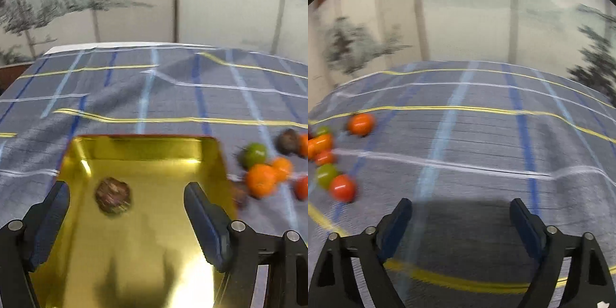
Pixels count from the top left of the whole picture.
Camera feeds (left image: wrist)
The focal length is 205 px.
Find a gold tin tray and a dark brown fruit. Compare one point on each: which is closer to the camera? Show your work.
Gold tin tray: pixel (144, 148), depth ≈ 24.8 cm
Dark brown fruit: pixel (112, 196), depth ≈ 20.8 cm
Compare the depths: 20.8 < 24.8
Closer to the camera: dark brown fruit
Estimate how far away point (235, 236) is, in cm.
6.5
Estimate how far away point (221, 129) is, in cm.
29.3
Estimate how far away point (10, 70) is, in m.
1.396
